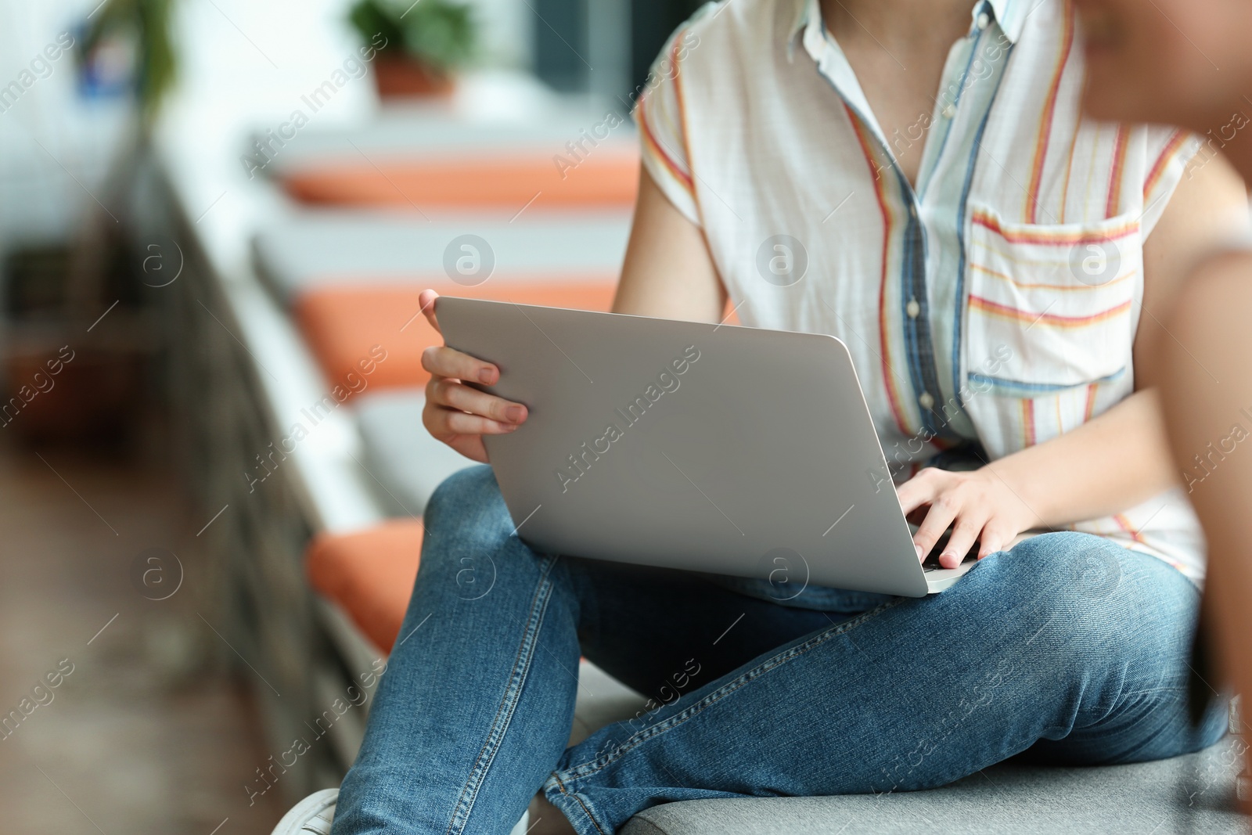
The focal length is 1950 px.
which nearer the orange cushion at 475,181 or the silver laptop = the silver laptop
